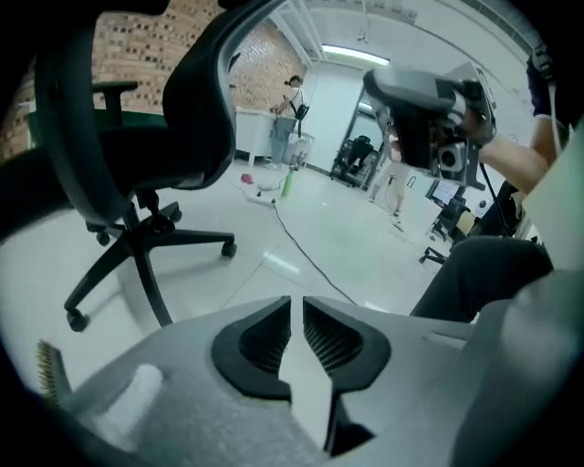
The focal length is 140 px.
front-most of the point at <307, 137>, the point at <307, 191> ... the point at <307, 191>
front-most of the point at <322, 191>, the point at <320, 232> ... the point at <320, 232>
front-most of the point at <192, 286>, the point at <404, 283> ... the point at <192, 286>
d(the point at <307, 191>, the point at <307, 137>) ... 1644 millimetres
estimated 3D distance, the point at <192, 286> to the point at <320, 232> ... 727 millimetres
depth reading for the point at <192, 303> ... 322 millimetres
